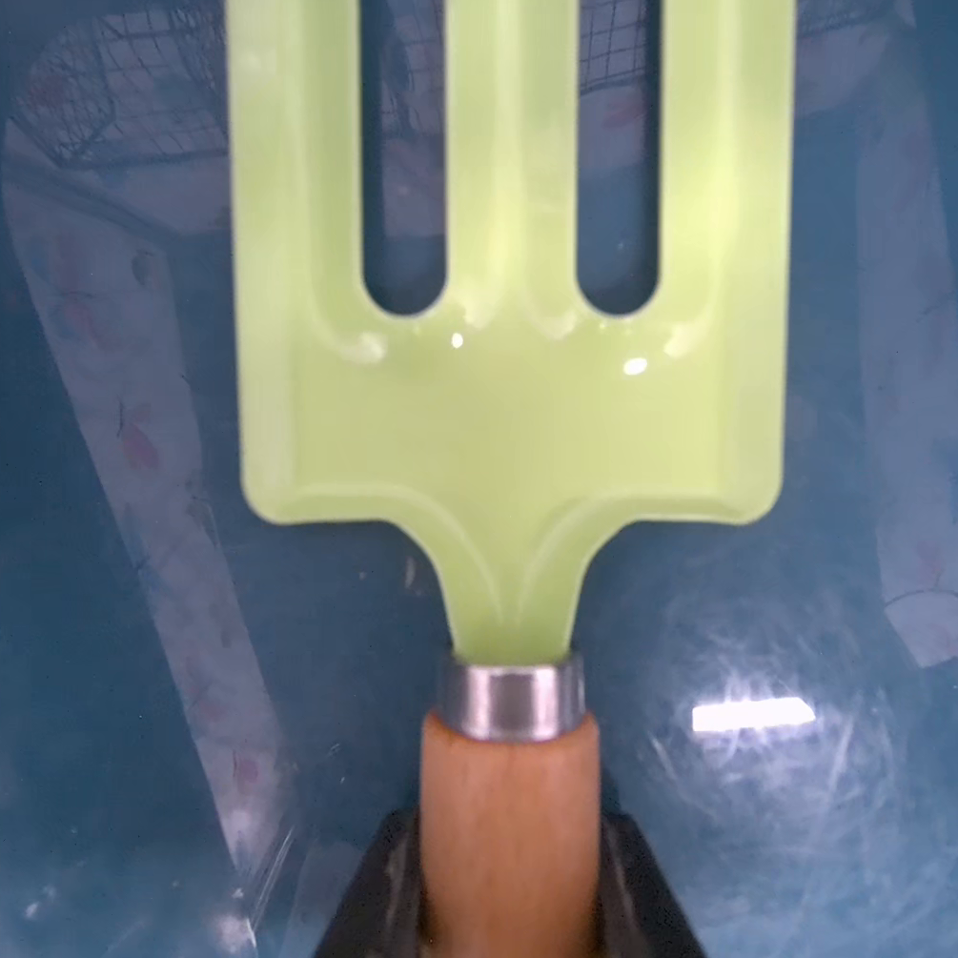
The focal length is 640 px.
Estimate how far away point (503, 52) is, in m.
0.078
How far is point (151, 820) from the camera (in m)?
0.093
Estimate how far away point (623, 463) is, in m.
0.083
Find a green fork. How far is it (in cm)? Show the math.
Position in the image: (511, 422)
Edge pixels: (242, 464), (781, 464)
Size in the image = 781 − 242 = 539 px
Actual size ≈ 7.0 cm
Distance = focal length × actual size / size in the image = 640 × 7.0 / 539 = 8.3 cm
